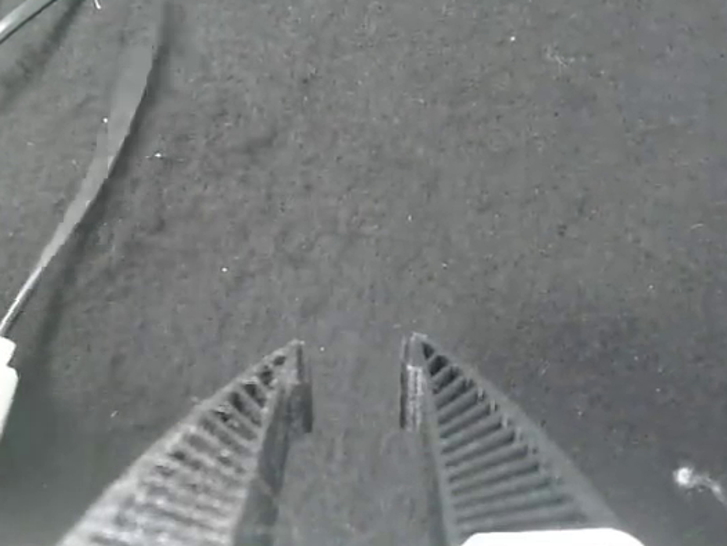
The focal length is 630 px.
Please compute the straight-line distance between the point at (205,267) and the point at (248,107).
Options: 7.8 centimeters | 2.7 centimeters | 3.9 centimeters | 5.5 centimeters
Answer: 5.5 centimeters
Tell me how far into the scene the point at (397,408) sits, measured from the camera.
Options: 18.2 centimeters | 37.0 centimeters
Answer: 18.2 centimeters
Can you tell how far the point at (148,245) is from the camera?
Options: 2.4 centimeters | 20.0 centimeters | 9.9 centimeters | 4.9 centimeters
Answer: 20.0 centimeters
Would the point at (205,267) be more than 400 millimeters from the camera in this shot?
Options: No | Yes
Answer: No
